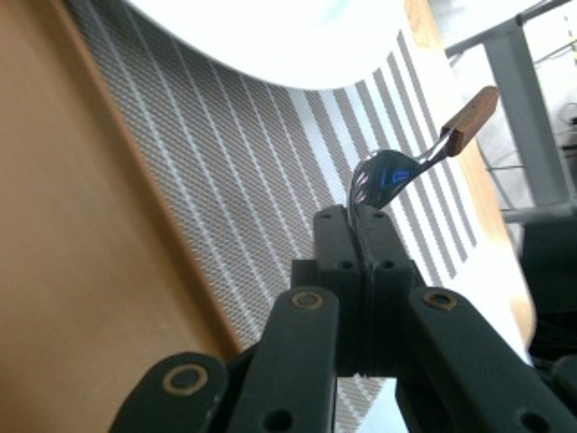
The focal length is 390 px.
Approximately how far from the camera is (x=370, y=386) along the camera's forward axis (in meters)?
0.210

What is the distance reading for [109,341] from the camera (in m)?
0.126

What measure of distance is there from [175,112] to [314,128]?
7.4cm

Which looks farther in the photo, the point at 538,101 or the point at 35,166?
the point at 538,101

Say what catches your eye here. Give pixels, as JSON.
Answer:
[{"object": "fork", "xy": [383, 177]}]

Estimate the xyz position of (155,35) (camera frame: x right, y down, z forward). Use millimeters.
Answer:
(-49, -67, 148)

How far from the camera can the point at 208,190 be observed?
0.156 m

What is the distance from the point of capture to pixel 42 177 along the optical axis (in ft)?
0.390

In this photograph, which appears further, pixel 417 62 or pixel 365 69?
pixel 417 62

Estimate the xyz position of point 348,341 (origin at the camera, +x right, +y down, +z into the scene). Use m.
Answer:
(0.013, 0.027, 0.082)

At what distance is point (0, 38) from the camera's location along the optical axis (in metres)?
0.116

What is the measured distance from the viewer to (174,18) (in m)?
0.115

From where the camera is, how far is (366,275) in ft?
0.270

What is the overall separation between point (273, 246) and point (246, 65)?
0.255ft

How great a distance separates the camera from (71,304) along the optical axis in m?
0.120

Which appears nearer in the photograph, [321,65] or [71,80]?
[71,80]

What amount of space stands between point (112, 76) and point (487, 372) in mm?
139

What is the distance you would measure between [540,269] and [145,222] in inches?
63.48
